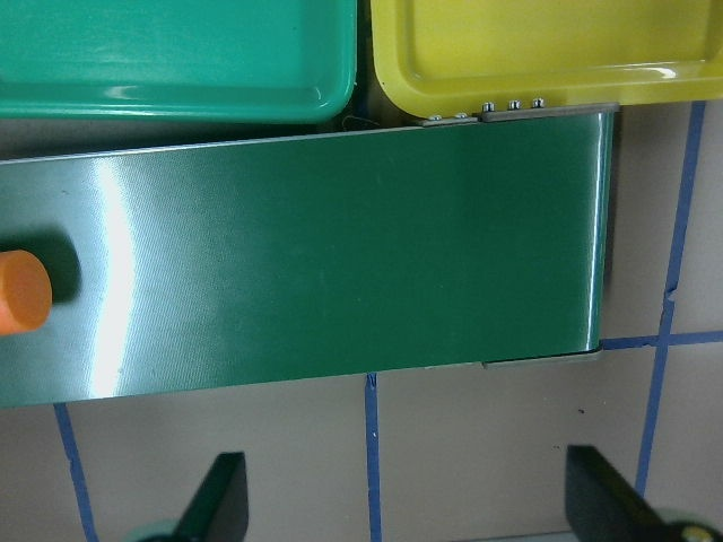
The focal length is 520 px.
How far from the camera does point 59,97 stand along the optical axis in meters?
0.323

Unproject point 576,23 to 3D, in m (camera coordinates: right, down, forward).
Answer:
(0.137, -0.161, 0.341)

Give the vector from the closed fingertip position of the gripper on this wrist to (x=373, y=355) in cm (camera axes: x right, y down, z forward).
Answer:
(-0.8, -0.5, 17.2)

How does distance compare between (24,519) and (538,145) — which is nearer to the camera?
(538,145)

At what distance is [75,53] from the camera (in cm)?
32.9

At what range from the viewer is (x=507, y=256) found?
31.7cm

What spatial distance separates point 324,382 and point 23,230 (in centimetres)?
22.9

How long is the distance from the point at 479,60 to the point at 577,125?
87 millimetres

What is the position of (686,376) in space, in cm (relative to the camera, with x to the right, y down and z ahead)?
(26.5, 9.1, 43.3)

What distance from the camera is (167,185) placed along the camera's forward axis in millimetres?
295

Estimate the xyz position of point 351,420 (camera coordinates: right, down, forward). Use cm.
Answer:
(-1.3, 12.5, 42.6)

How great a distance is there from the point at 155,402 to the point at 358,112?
27.1 cm

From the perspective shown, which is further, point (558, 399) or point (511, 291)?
point (558, 399)

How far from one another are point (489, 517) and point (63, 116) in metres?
0.457

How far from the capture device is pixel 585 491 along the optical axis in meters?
0.131

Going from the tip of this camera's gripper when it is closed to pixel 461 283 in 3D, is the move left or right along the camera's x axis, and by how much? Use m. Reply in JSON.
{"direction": "right", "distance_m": 0.046}

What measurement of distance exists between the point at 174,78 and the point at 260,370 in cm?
19.6

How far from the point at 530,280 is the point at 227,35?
245 mm

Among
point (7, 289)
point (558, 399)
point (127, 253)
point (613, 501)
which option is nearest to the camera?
point (613, 501)

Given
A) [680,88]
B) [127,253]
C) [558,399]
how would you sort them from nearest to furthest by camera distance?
[127,253] < [680,88] < [558,399]

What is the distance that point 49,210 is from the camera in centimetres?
29.5

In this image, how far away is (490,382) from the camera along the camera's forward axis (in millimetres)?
423

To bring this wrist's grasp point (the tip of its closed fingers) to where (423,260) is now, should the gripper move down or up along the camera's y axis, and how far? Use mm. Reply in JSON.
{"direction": "up", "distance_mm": 65}

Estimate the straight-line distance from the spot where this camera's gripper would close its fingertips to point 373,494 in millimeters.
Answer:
320

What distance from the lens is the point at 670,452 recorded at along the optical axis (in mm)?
457

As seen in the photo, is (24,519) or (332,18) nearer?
(332,18)

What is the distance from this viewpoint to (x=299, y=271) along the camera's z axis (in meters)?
0.313
